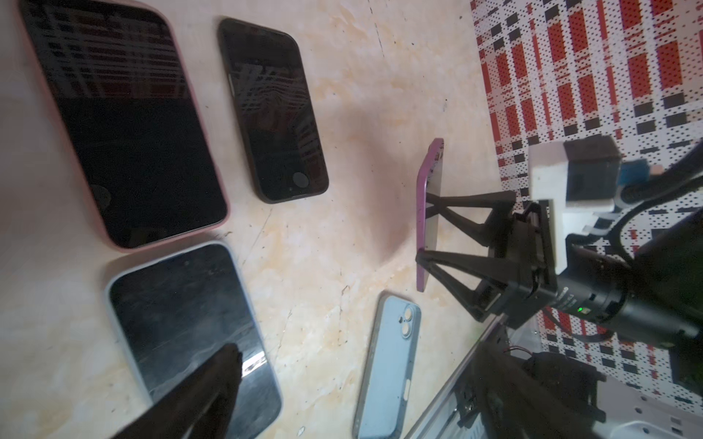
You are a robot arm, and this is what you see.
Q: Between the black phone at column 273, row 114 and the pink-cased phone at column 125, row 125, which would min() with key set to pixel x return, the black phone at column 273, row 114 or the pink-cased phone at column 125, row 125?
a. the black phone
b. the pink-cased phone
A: b
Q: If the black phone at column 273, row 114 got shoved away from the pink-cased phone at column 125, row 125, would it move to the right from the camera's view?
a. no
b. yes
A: b
